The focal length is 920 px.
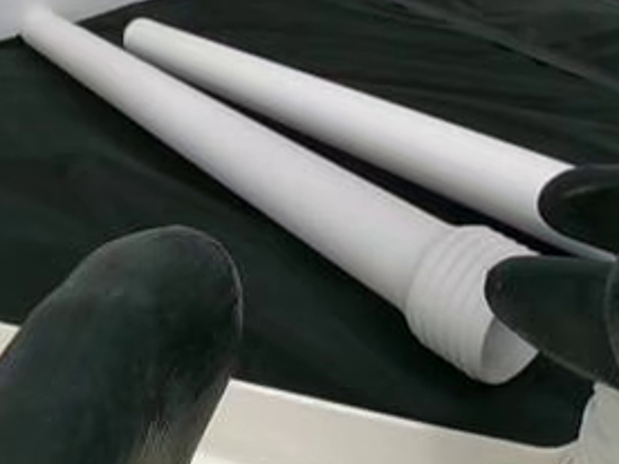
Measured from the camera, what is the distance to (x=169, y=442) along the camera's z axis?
78mm

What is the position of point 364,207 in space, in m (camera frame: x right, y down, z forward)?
(0.025, -0.011, 0.412)

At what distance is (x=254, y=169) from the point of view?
46.4 centimetres

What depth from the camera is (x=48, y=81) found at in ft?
1.929

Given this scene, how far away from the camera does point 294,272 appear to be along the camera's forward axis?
1.468ft

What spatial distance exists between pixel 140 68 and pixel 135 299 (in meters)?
0.493

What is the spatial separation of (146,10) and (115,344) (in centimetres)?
61.6

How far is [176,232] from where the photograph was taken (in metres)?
0.102

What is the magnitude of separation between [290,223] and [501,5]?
0.441 meters

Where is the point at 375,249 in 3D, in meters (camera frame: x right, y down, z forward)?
(0.029, 0.008, 0.394)

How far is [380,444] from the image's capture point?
0.297 meters

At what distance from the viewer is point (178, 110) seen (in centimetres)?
51.2

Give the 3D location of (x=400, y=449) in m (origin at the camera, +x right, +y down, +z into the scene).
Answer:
(0.030, 0.070, 0.294)

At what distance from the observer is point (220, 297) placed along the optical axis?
9.4cm

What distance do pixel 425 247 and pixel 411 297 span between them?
0.83 inches

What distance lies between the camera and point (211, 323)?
91 mm
